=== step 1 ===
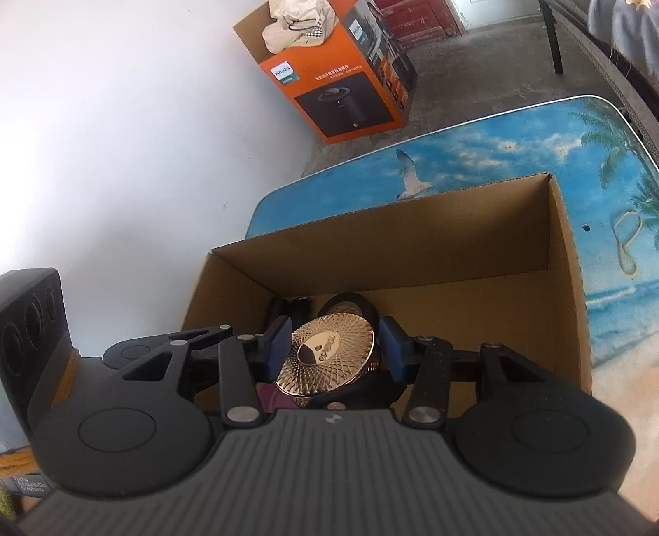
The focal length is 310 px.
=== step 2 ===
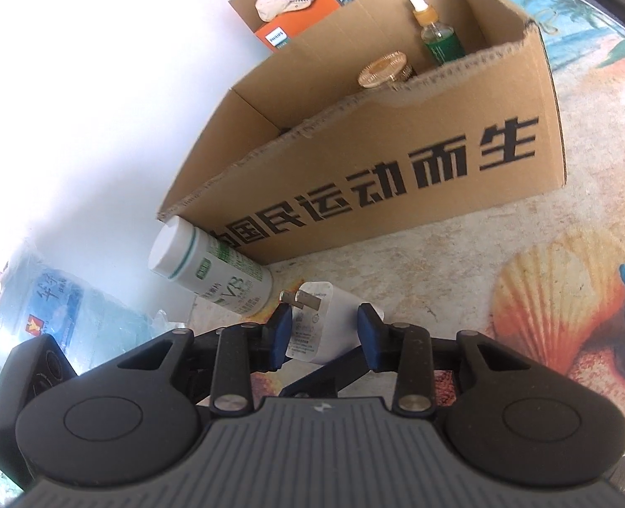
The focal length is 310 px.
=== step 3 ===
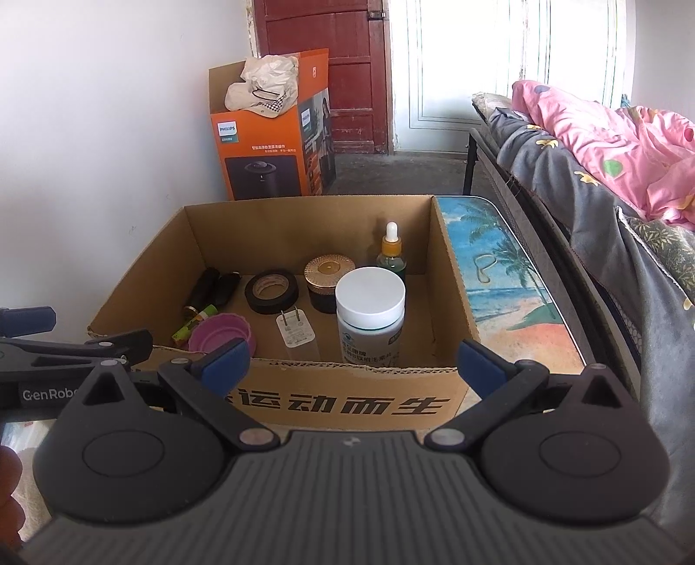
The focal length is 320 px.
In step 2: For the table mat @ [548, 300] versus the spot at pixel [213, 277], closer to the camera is the table mat @ [548, 300].
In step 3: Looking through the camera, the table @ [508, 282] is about 15.5 inches away.
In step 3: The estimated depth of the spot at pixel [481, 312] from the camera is 14.0 inches.
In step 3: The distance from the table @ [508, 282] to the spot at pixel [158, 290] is 16.8 inches.
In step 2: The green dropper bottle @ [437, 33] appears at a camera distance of 8.2 inches.
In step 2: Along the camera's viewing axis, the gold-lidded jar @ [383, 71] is 10.1 inches out.
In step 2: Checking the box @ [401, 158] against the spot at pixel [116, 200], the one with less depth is the box @ [401, 158].
